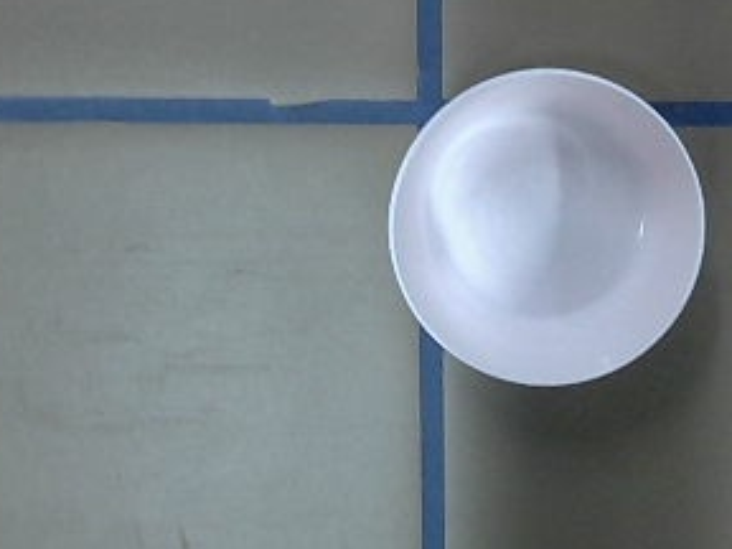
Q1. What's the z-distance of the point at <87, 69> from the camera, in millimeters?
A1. roughly 498 mm

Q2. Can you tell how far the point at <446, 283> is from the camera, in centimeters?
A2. roughly 47.8 cm

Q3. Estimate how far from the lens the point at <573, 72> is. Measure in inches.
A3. roughly 18.0 in

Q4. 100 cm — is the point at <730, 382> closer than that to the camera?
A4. yes

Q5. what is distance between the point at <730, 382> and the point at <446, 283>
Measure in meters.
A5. roughly 0.130 m

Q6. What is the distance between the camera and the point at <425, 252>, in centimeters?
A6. roughly 47.8 cm

